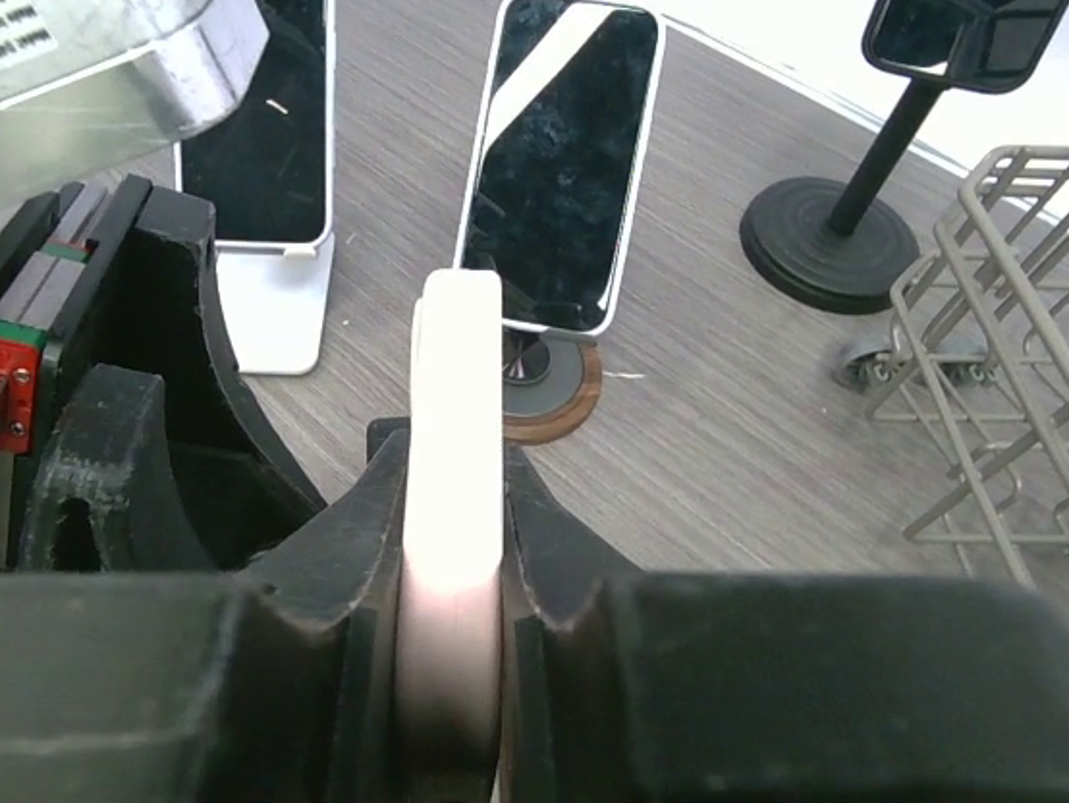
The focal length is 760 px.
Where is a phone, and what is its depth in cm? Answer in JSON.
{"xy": [574, 70], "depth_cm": 33.2}
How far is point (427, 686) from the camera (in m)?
0.09
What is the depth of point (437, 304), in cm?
11.3
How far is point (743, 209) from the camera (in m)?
0.51
